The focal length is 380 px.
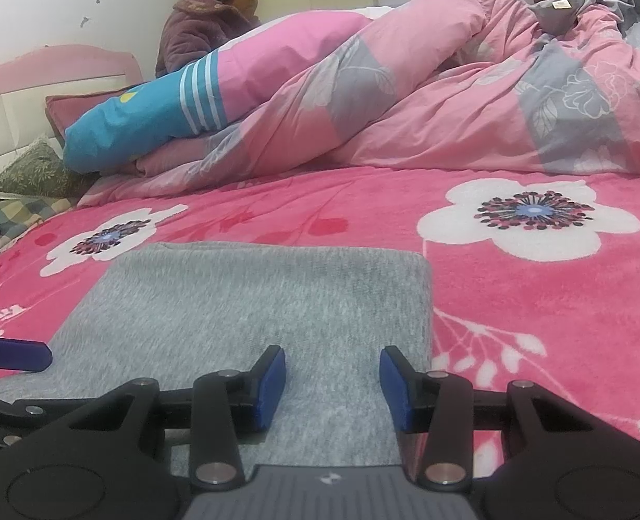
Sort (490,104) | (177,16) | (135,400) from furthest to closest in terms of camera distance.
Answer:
(177,16) → (490,104) → (135,400)

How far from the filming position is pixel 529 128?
0.470 metres

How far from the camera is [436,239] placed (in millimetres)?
349

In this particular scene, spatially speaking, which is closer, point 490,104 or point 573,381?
point 573,381

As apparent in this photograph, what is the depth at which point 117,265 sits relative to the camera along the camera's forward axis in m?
0.261

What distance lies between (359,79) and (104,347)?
59.1cm

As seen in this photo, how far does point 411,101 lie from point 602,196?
36.6 cm

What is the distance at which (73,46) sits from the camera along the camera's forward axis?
1.111 meters

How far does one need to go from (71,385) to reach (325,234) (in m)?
0.304

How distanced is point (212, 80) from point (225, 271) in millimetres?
557

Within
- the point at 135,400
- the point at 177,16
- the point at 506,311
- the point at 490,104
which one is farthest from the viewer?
the point at 177,16

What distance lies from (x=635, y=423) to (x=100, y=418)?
0.189 metres

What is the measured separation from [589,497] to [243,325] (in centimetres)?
14.6

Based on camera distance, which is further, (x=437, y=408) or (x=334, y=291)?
(x=334, y=291)

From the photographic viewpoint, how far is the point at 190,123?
66.7 centimetres

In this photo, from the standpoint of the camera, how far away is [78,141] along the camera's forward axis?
72.2cm

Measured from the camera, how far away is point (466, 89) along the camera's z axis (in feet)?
1.955

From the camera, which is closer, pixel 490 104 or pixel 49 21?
pixel 490 104

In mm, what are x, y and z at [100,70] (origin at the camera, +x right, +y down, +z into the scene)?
(-893, -773, 1252)

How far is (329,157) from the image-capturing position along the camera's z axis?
698 millimetres

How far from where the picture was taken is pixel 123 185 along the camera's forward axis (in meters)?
0.764

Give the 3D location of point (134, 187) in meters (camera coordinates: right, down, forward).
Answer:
(-0.392, -0.155, 0.745)

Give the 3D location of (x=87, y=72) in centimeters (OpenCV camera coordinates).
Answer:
(-91.1, -73.5, 118.2)
